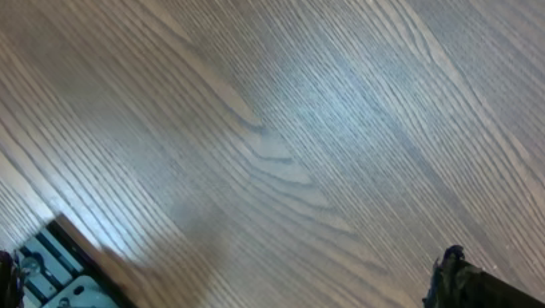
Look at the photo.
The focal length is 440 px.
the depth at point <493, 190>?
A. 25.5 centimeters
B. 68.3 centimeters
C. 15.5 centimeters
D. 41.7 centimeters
D.
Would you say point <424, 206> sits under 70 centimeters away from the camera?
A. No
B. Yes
B.
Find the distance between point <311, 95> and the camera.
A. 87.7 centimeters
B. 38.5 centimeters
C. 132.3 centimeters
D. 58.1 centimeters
B.
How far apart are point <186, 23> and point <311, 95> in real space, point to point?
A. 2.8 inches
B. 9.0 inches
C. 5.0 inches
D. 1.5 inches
C.
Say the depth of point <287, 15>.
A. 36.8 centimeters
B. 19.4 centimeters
A.
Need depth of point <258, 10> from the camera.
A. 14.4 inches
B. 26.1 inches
A.
